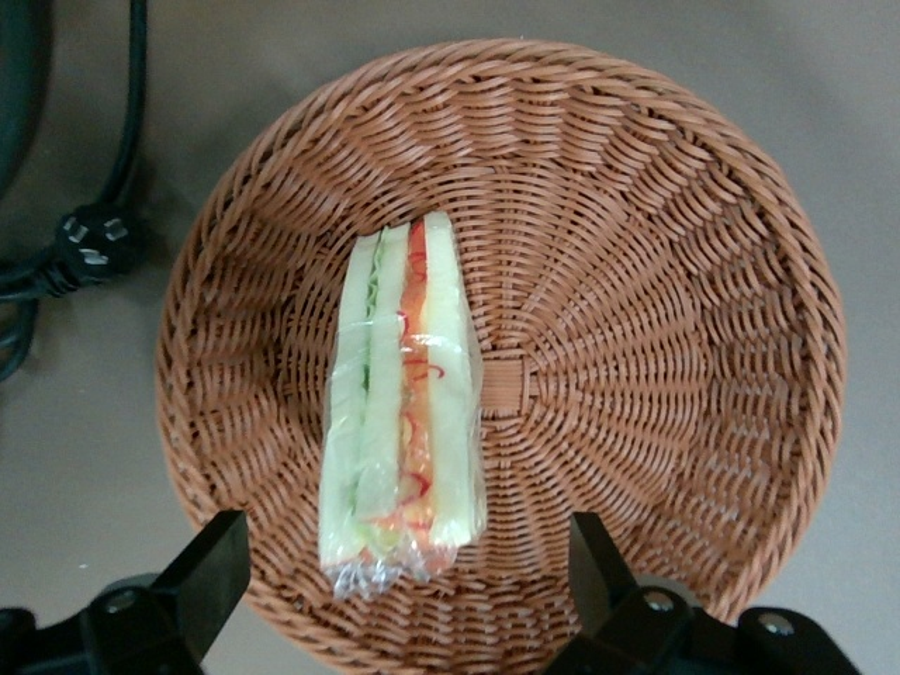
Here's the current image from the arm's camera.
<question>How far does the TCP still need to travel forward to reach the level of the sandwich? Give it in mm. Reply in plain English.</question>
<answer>It's 28 mm.</answer>
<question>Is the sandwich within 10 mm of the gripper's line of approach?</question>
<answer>no</answer>
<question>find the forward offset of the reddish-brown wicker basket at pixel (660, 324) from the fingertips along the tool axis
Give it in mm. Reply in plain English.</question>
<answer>It's 110 mm.</answer>
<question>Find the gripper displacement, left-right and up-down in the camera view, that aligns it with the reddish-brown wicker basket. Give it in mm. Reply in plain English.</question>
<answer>113 mm to the right and 45 mm up should do it.</answer>
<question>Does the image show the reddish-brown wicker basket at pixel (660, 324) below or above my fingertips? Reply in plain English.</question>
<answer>In the image, the reddish-brown wicker basket at pixel (660, 324) is above the fingertips.</answer>
